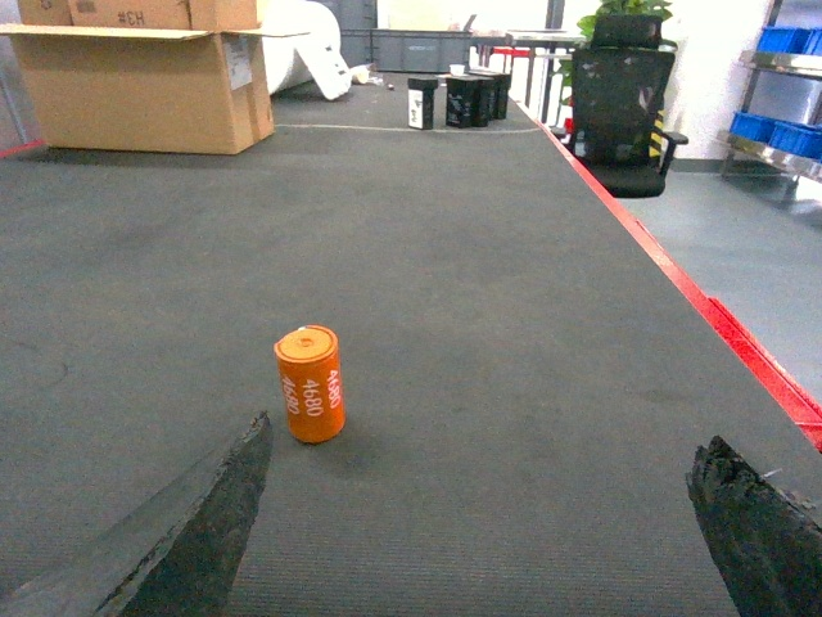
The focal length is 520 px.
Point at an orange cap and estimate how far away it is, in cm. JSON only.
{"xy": [310, 383], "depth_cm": 36.7}
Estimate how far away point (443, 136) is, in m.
1.409
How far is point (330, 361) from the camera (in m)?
0.370
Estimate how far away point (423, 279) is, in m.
0.657
